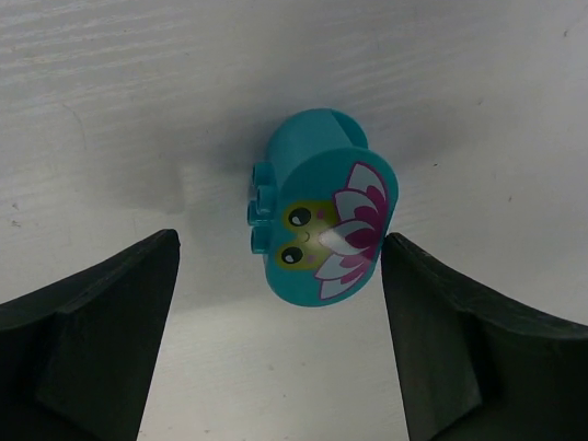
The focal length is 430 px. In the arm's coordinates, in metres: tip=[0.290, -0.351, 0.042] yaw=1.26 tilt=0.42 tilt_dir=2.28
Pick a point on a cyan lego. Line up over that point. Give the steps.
Cyan lego: pixel (319, 209)
Going straight down, the gripper lands at: (276, 240)
Error right in the image ~ 0.010 m
Error up in the image ~ 0.022 m
Image right, in the arm's axes = (cos(yaw), sin(yaw)) = (cos(1.26), sin(1.26)) = (0.306, 0.952)
Image up, in the arm's axes = (-sin(yaw), cos(yaw)) = (-0.952, 0.306)
Move = error right * image right + error up * image up = 0.010 * (0.306, 0.952) + 0.022 * (-0.952, 0.306) = (-0.018, 0.016) m
New position = tip + move = (0.290, -0.351) + (-0.018, 0.016) = (0.272, -0.335) m
Distance to move = sqrt((-0.018)**2 + 0.016**2) = 0.024 m
Lined up before the move (within 0.02 m)? 0.024 >= 0.02, so no
